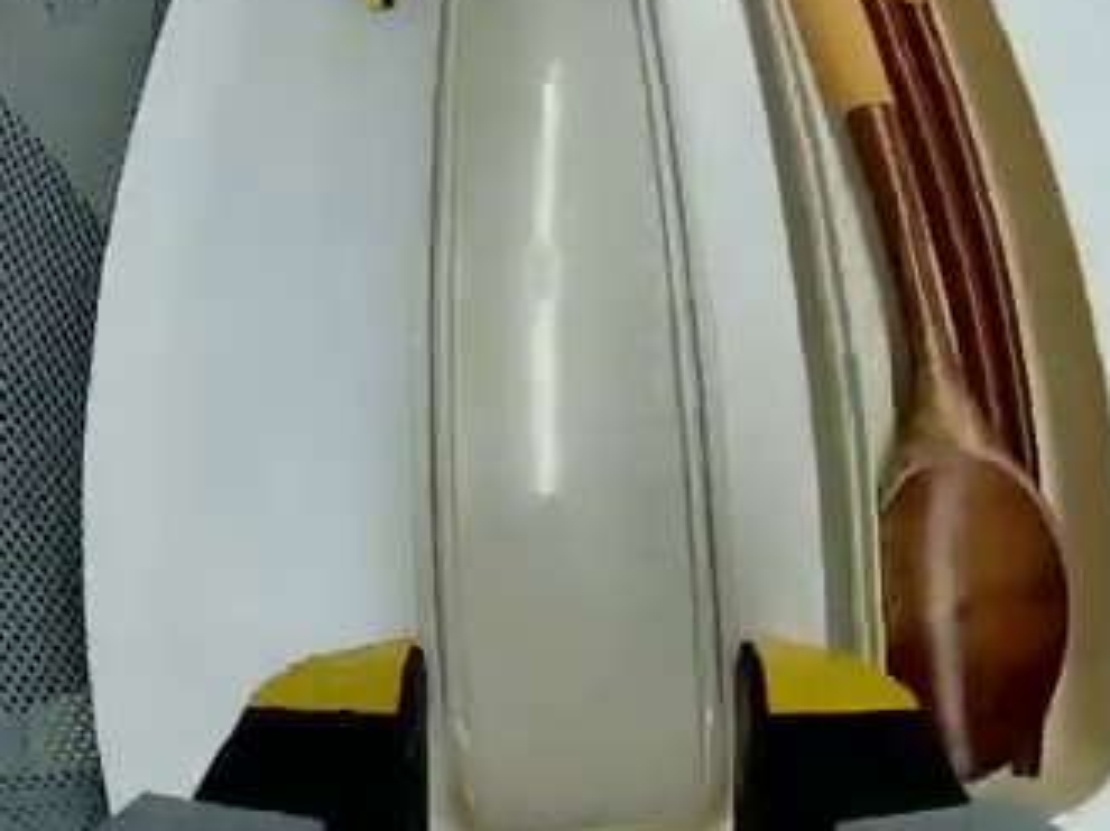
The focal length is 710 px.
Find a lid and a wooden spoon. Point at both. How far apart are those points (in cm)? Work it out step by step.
Lid: at (576, 637), depth ≈ 11.9 cm
Wooden spoon: at (973, 563), depth ≈ 10.4 cm
Gap across the image ≈ 7.0 cm
Depth gap = 11.9 − 10.4 = 1.5 cm
Straight-line distance = √(gap across the image² + depth gap²) = √(7.0² + 1.5²) = 7.2 cm
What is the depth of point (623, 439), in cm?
12.7
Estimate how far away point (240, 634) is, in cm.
13.8
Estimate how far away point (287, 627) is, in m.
0.137
